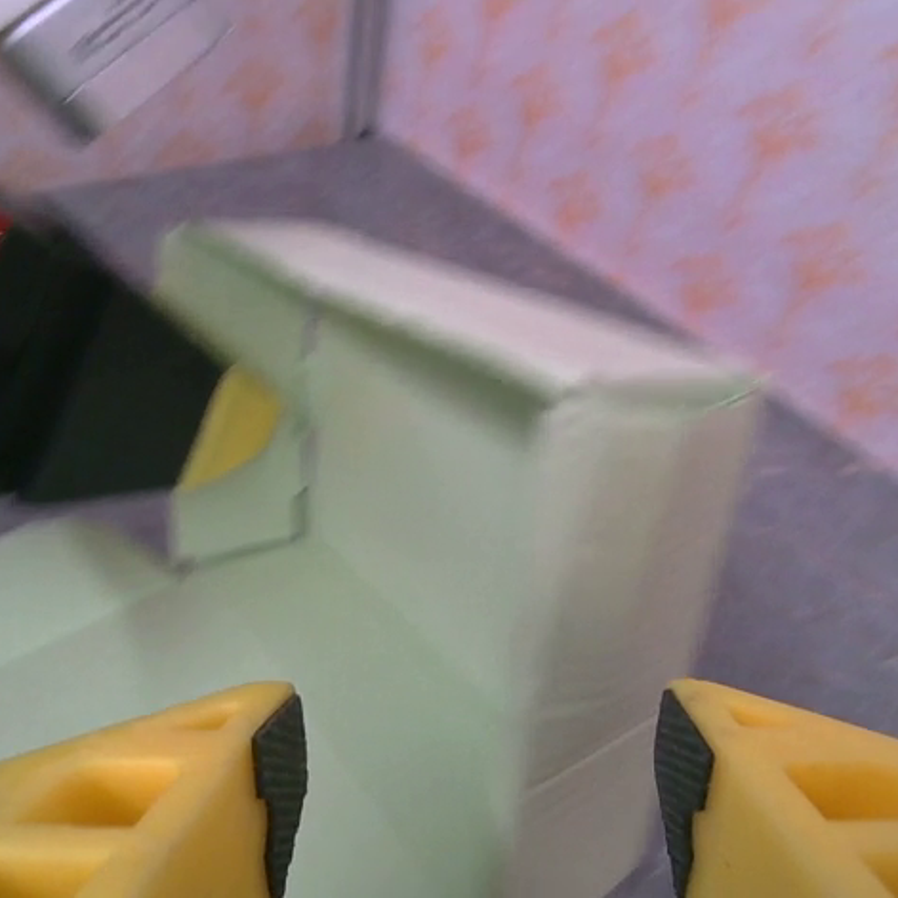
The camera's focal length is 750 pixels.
the paper box at [468, 550] lateral offset from the jaws = left 0.3 centimetres
approach-axis distance from the fingertips to the paper box at [468, 550] = 9.1 centimetres
